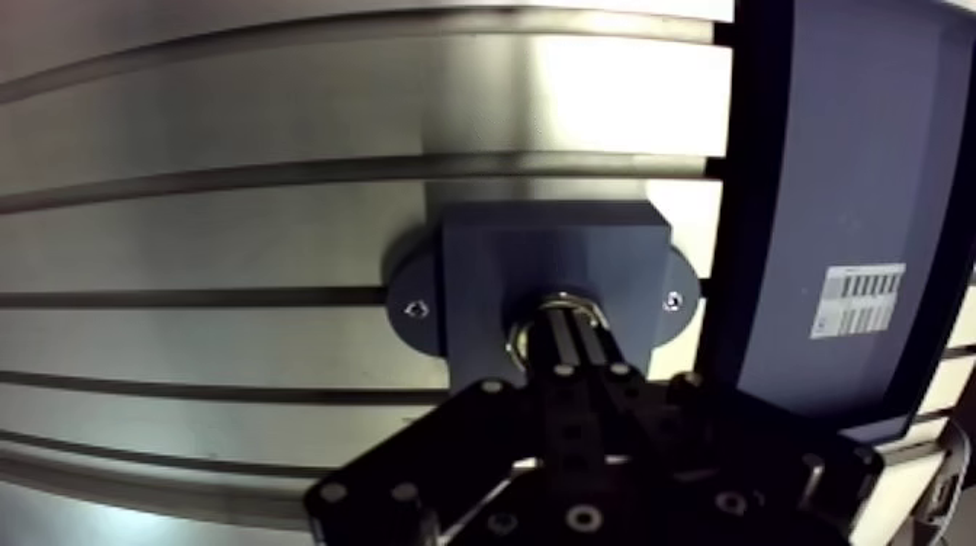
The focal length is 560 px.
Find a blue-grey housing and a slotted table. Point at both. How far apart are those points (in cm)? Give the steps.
Blue-grey housing: at (487, 262), depth ≈ 17.7 cm
Slotted table: at (218, 159), depth ≈ 18.4 cm
Offset in the image plane ≈ 10.3 cm
Depth offset = 18.4 - 17.7 = 0.7 cm
Total distance = sqrt(offset in the image plane^2 + depth offset^2) = sqrt(10.3^2 + 0.7^2) = 10.3 cm
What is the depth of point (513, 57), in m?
0.171
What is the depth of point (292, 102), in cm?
17.6
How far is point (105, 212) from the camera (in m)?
0.192
